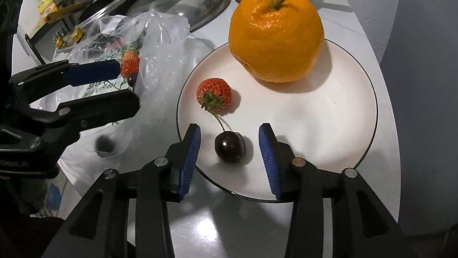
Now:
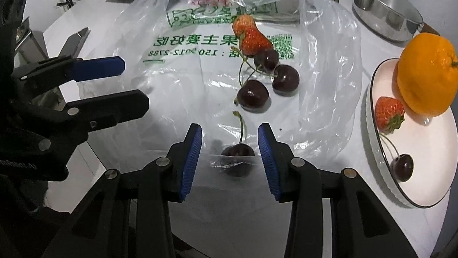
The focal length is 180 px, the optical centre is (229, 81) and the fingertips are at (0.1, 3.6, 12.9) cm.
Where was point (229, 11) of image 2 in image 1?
[126, 50]
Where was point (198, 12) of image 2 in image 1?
[110, 56]
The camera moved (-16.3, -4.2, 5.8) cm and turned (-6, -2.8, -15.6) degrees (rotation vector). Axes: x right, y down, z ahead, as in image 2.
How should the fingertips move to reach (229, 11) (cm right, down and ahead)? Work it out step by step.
Match in image 1: (126, 50)
Lens distortion: too large to triangulate
Depth ≈ 25.6 cm
Right of the camera ≈ 0.0 cm
Down from the camera ≈ -10.4 cm
From the fingertips = (right, down, depth) - fingertips = (0.0, -10.4, 25.6) - (0.1, 3.6, 12.9) = (-0.1, -14.0, 12.7) cm
Is that point where the fingertips would close? no
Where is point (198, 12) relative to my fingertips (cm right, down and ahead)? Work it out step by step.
Match in image 1: (110, 56)
Lens distortion: too large to triangulate
Depth ≈ 26.6 cm
Right of the camera ≈ -4.9 cm
Down from the camera ≈ -10.9 cm
From the fingertips = (right, down, depth) - fingertips = (-4.9, -10.9, 26.6) - (0.1, 3.6, 12.9) = (-5.0, -14.5, 13.7) cm
Is that point where the fingertips would close? no
